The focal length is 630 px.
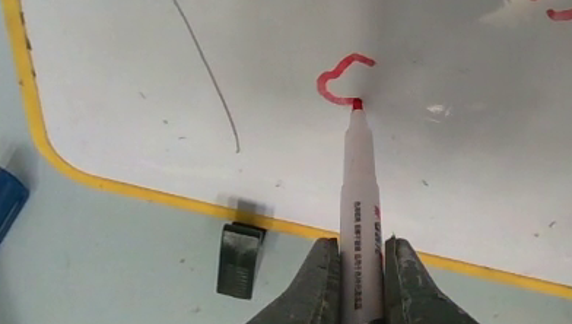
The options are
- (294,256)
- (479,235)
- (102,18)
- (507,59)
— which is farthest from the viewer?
(294,256)

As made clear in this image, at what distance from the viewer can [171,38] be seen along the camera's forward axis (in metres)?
0.183

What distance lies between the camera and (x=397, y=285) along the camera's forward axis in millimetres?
108

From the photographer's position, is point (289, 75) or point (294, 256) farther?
point (294, 256)

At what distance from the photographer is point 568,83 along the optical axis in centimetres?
16.3

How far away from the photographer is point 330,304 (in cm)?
10.2

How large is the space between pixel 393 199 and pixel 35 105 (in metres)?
0.118

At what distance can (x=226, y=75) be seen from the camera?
0.187 meters

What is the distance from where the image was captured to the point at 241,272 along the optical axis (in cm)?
22.9

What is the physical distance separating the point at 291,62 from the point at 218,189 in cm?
5.8

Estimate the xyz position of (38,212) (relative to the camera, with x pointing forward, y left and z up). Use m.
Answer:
(0.255, 0.094, -0.020)

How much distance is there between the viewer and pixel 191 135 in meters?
0.204

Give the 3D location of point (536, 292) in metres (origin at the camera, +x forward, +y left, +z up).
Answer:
(0.232, -0.098, -0.051)

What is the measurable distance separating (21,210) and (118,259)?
0.139 feet

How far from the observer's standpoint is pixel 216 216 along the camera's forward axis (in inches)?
9.78

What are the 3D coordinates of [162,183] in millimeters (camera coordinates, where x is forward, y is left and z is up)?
(221, 41, -7)

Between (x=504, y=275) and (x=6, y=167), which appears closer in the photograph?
(x=504, y=275)

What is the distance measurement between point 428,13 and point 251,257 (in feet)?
0.359

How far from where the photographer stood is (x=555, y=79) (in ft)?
0.534

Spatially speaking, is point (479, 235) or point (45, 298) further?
point (45, 298)

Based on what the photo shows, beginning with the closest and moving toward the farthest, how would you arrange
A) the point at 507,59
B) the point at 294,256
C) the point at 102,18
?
the point at 507,59 → the point at 102,18 → the point at 294,256

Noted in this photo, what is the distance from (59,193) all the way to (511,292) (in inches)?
7.08

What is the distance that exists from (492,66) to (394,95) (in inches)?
1.13
